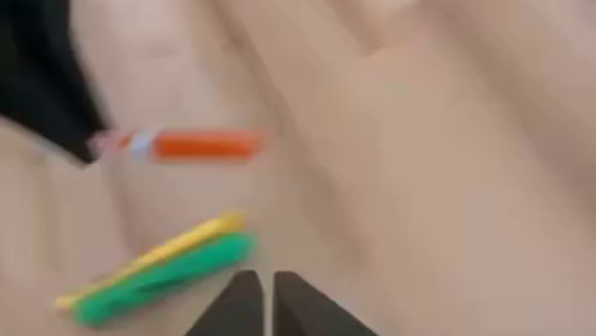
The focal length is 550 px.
**Question:** Work out how far the point at (431, 11) is from the camera's viewpoint. I need it in cm. No need to be exact. Format: JSON
**Answer:** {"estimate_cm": 41}

**Question:** distance from camera to the point at (412, 152) in cm? No need to be exact. Format: JSON
**Answer:** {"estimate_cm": 36}

**Question:** whats closer to the camera the point at (503, 23) or the point at (186, 304)
Format: JSON
**Answer:** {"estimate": "point at (186, 304)"}

**Question:** What distance separates the point at (297, 304) from the camera in cm? No need to be exact. Format: JSON
**Answer:** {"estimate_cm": 9}

**Question:** Give me the range from the camera to the point at (399, 55). I need it in cm. No need to be exact. Format: JSON
**Answer:** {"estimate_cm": 40}

**Question:** What's the distance from my viewpoint to the point at (193, 17) in cm? No need to be exact. Format: JSON
**Answer:** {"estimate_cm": 47}

